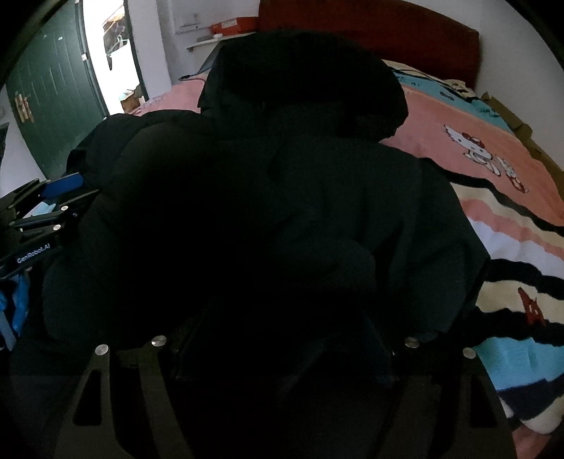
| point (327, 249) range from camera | 12 cm |
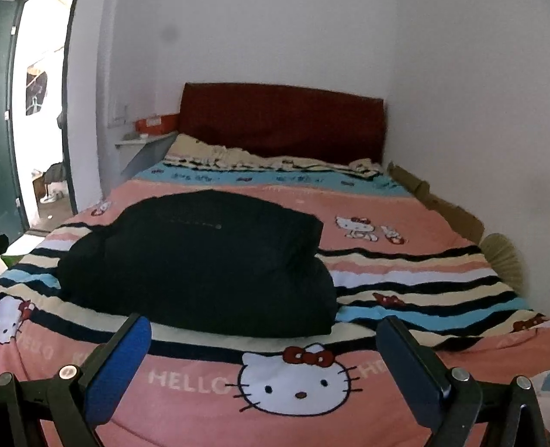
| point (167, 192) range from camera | 109 cm |
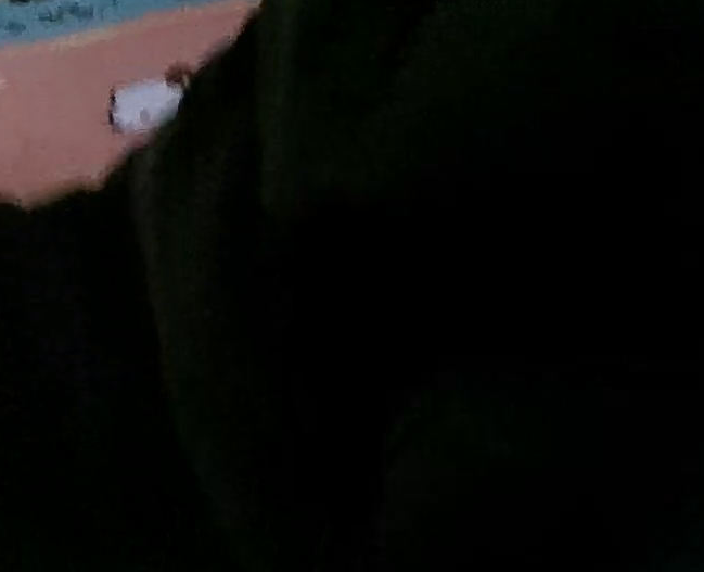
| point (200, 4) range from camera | 88 cm |
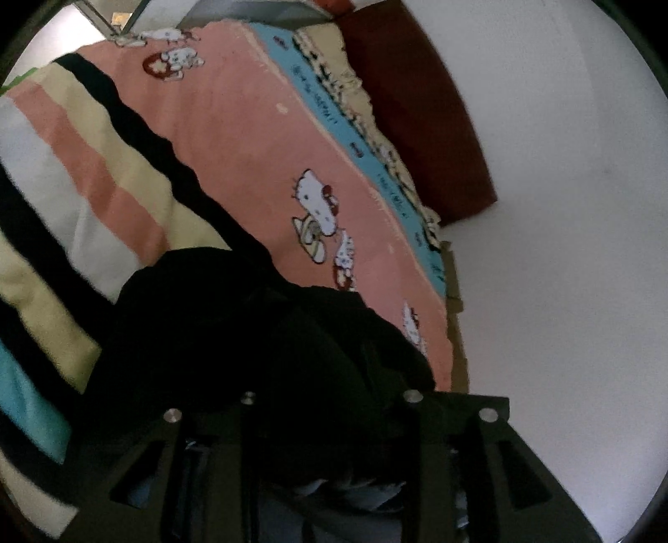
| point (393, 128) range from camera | 117 cm |
